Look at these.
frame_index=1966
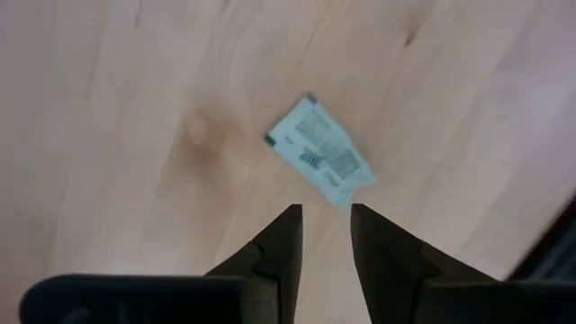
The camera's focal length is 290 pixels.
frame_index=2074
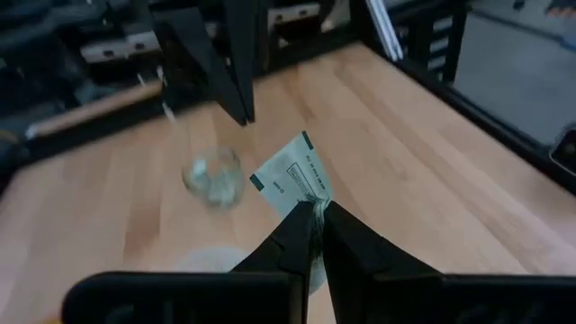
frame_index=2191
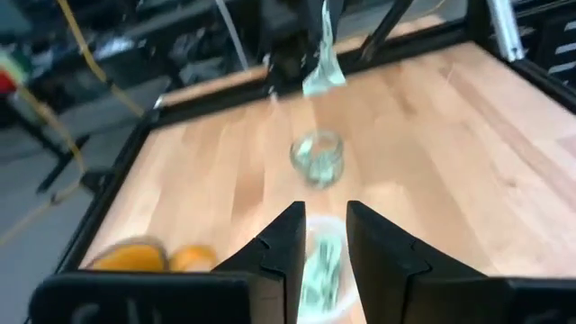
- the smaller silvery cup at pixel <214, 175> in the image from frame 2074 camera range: 35.5 centimeters.
